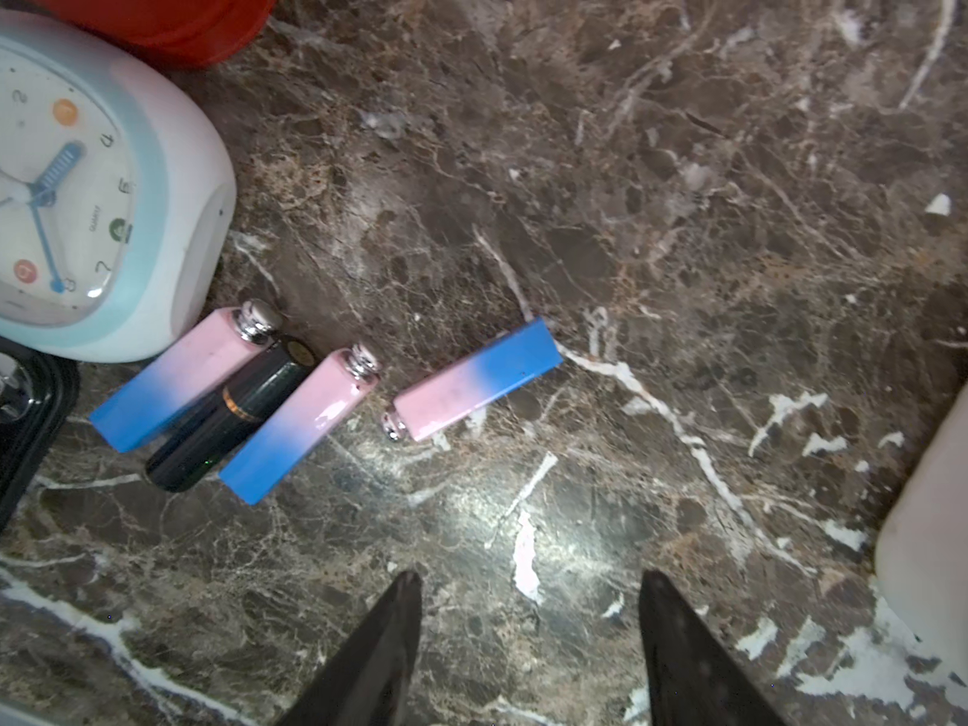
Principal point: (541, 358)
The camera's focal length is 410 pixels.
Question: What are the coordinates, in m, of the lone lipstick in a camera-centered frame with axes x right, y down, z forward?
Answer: (-0.021, 0.005, 0.165)

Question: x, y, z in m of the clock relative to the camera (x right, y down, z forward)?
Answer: (-0.156, -0.054, 0.134)

